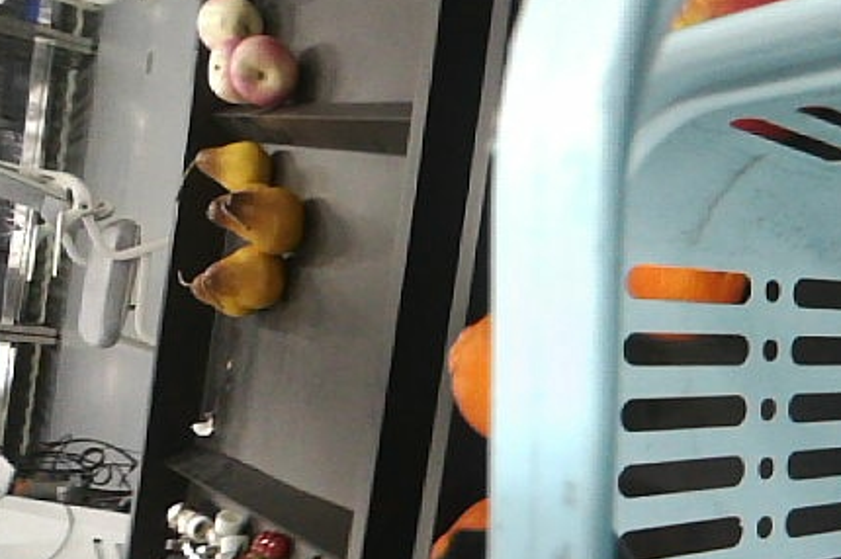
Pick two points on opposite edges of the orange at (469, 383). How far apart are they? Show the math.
Actual size ~ 6.5 cm
Edges: (469, 325), (469, 425)
Apparent size = 425 - 325 = 100 px
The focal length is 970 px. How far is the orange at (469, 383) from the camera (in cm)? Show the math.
Distance = focal length * actual size / apparent size = 970 * 6.5 / 100 = 63.0 cm
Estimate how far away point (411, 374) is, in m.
0.759
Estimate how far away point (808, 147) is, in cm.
24.8
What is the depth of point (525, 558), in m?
0.085
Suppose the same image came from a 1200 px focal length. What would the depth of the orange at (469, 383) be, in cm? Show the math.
Distance = focal length * actual size / apparent size = 1200 * 6.5 / 100 = 78.0 cm
